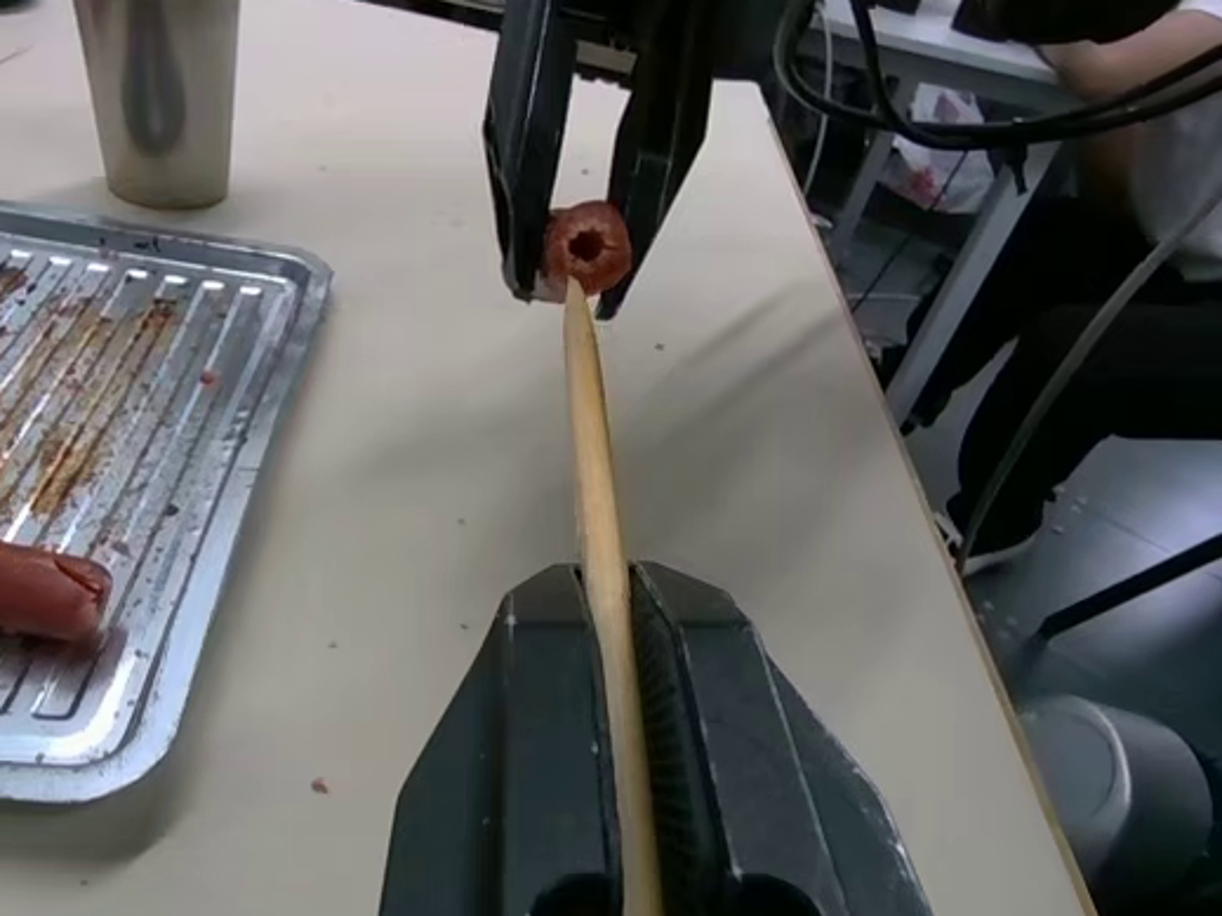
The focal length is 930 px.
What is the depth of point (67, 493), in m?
0.229
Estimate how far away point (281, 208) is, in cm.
38.7
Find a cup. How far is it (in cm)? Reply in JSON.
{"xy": [154, 27], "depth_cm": 32.0}
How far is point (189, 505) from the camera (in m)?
0.231
